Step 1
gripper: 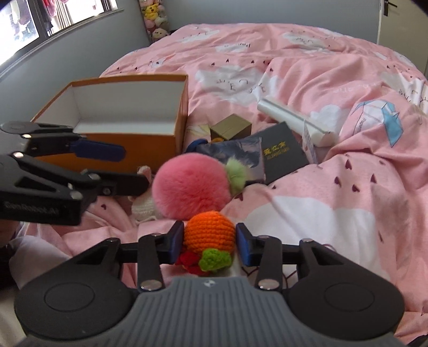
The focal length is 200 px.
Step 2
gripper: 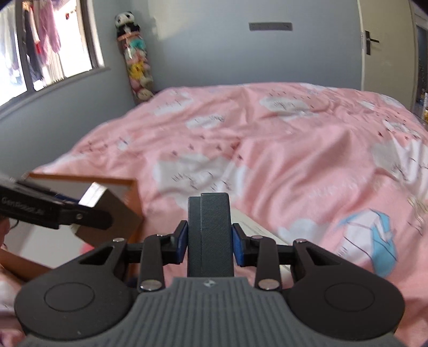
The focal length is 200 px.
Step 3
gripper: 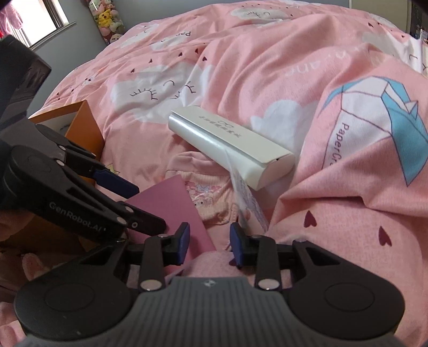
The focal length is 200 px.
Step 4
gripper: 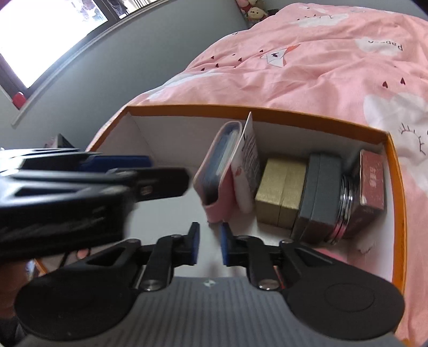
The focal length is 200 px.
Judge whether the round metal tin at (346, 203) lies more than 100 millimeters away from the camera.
Yes.

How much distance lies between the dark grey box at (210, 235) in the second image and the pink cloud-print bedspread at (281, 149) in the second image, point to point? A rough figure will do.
Roughly 323 millimeters in a straight line.

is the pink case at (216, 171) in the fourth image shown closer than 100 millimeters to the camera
No.

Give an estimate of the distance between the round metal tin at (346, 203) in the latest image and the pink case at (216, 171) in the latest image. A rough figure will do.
Straight line: 116 millimeters.

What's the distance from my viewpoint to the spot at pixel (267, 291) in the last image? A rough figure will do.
52 millimeters or so.

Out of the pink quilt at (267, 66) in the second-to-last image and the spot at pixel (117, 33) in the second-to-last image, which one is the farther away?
Probably the spot at pixel (117, 33) in the second-to-last image.

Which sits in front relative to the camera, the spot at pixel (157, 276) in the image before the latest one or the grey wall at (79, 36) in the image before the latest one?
The spot at pixel (157, 276) in the image before the latest one, I think.

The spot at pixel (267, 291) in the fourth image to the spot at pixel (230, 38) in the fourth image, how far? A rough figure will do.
About 768 millimeters, straight-line.

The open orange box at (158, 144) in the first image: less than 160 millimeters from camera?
No.

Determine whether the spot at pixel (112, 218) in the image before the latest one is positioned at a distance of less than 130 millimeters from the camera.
Yes.

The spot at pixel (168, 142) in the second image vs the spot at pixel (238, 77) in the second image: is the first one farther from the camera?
No.

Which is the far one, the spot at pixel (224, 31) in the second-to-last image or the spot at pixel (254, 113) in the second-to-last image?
I'd go with the spot at pixel (224, 31) in the second-to-last image.

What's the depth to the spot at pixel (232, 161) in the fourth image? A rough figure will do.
Estimated at 159 millimeters.

